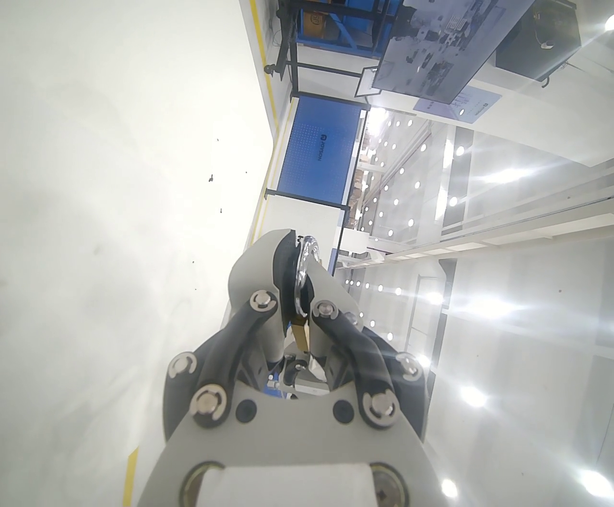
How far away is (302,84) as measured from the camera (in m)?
3.024

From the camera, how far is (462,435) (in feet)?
11.197

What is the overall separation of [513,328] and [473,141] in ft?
10.736

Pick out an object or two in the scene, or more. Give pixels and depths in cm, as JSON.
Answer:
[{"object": "silver shackle", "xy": [303, 261], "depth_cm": 11.4}, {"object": "lock", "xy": [301, 336], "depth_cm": 11.9}]

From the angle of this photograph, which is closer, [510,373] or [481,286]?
[510,373]

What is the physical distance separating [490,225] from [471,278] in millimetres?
993

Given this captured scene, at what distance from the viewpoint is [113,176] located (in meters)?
0.167

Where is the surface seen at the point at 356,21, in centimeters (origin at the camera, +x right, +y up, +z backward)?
(57.2, 229.9, -213.5)

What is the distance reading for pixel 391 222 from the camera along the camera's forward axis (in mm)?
5820

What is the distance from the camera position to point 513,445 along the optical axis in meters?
2.774

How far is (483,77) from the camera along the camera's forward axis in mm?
2266

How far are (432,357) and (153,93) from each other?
17.487 feet

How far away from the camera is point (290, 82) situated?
2.954 m

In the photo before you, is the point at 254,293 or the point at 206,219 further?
the point at 206,219

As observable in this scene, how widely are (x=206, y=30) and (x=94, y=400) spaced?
1.249 feet

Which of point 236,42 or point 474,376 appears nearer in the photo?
point 236,42

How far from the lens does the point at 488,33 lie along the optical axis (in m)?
1.375

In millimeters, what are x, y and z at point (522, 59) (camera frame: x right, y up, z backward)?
(2236, 1930, -1990)
